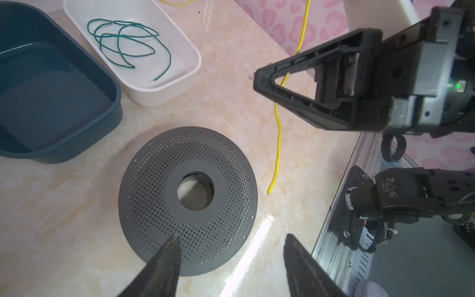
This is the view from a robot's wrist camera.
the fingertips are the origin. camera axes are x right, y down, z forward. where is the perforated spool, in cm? [-2.4, 5.7, 14.1]
